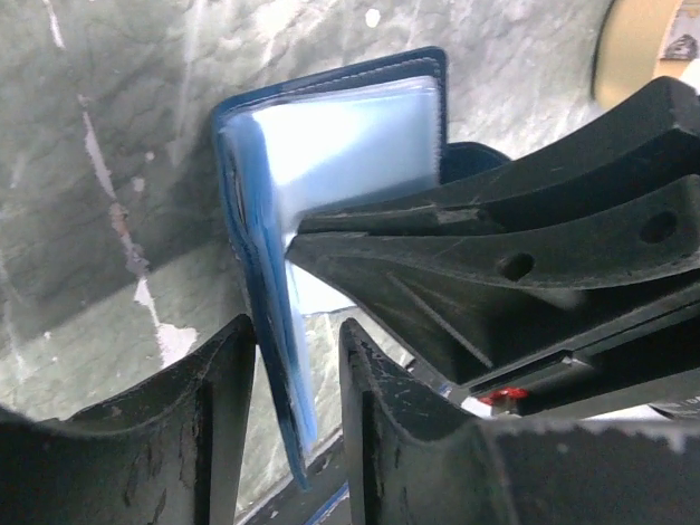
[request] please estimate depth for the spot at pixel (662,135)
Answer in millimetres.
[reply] I'd estimate 120 millimeters.
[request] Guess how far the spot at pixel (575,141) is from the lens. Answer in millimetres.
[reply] About 141 millimeters.
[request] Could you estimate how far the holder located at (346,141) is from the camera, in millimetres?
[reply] The holder located at (346,141) sits about 167 millimeters away.
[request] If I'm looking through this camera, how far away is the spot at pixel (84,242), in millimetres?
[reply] Looks like 135 millimeters.
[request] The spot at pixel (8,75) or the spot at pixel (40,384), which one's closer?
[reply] Going with the spot at pixel (8,75).
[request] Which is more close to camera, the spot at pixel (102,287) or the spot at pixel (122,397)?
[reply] The spot at pixel (122,397) is nearer the lens.
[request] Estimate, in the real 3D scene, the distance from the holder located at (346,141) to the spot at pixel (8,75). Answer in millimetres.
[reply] Just about 99 millimeters.
